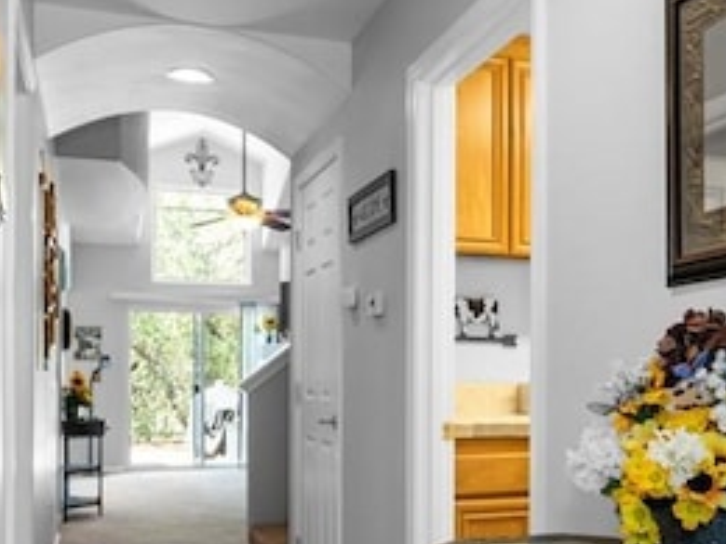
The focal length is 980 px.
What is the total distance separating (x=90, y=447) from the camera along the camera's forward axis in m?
9.66

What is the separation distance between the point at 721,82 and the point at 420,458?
1764 mm

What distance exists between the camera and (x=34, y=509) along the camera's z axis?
3.91m

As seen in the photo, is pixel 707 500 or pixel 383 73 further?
pixel 383 73

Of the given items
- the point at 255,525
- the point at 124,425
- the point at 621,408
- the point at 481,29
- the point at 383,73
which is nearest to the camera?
the point at 621,408

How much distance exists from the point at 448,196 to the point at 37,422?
2024mm

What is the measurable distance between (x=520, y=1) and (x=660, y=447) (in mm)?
1542

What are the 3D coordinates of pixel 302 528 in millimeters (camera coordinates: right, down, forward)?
(-284, 1240, 4672)

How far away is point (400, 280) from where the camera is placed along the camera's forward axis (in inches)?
131

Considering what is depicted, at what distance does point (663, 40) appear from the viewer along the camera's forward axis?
74.1 inches

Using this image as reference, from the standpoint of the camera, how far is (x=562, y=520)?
2.18 metres

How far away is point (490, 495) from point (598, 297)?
1.37m

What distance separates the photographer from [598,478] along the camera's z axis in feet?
5.04

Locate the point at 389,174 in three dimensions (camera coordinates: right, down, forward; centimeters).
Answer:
(10, -33, 344)

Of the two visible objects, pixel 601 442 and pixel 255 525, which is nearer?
pixel 601 442

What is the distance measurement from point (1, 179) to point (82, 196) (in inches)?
231

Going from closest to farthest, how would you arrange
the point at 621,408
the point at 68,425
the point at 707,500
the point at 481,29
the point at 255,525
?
the point at 707,500, the point at 621,408, the point at 481,29, the point at 255,525, the point at 68,425

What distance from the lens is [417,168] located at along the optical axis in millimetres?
3221

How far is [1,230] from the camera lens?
2.36 meters

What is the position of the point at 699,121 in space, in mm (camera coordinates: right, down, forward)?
(594, -263, 1718)

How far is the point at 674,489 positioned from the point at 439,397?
179 cm

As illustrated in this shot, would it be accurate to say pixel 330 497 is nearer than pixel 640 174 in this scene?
No

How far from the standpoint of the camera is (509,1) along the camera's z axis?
2.62 meters
